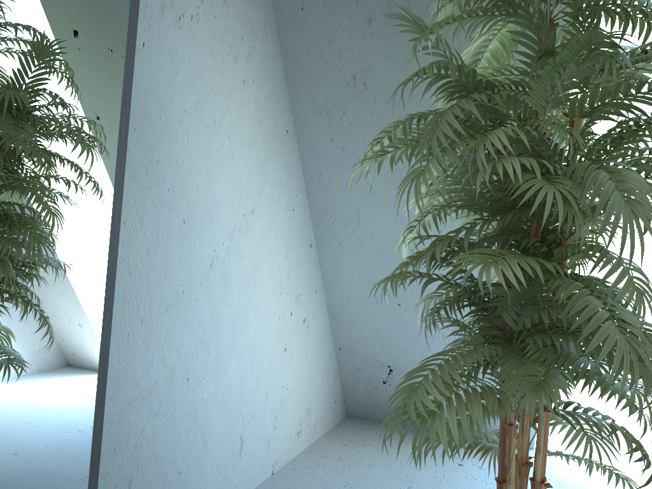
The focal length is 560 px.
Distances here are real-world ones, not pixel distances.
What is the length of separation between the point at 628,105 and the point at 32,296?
1.46m

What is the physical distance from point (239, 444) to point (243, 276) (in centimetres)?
67

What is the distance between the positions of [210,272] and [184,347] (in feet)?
0.88

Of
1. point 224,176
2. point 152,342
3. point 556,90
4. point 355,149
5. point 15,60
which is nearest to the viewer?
point 15,60

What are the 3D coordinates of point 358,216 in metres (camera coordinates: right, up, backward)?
(0.16, 0.13, -2.68)

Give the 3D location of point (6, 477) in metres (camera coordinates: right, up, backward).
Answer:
(-0.70, -0.51, -1.24)

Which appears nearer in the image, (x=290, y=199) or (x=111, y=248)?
(x=111, y=248)

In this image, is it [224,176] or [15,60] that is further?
[224,176]

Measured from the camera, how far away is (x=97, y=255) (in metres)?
1.45

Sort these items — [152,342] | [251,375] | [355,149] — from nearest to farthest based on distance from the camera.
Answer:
[152,342], [251,375], [355,149]

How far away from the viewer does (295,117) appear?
2.49 metres

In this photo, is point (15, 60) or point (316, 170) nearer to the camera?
point (15, 60)

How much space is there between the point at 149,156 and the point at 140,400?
70 cm

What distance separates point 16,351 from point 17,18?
714 millimetres

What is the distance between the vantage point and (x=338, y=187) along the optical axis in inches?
103

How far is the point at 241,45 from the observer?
204 centimetres

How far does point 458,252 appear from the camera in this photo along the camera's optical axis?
57.6 inches

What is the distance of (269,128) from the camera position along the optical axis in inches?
90.2

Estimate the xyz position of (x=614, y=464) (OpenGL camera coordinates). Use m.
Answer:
(1.56, -1.19, -3.06)

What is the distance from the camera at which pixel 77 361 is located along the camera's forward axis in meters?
1.41

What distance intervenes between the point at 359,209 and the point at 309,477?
4.09 feet

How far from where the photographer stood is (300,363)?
278cm

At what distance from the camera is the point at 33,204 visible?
1.26m
